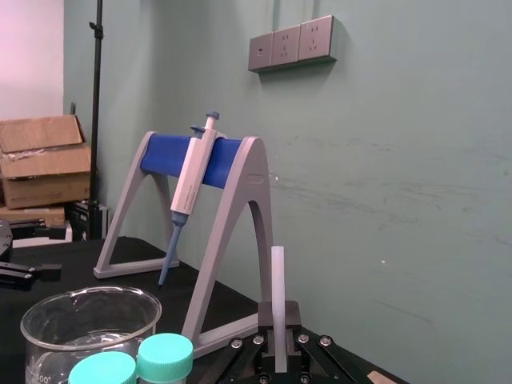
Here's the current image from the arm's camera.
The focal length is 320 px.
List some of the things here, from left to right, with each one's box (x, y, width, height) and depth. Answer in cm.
- cardboard box: [0, 115, 90, 94], 158.5 cm
- cardboard box: [0, 206, 65, 20], 158.7 cm
- glass beaker: [21, 286, 141, 98], 24.7 cm
- pipette stand: [94, 132, 179, 226], 38.7 cm
- pipette: [158, 111, 68, 178], 42.1 cm
- wall power socket: [271, 25, 30, 41], 78.0 cm
- wall power socket: [298, 15, 43, 46], 70.9 cm

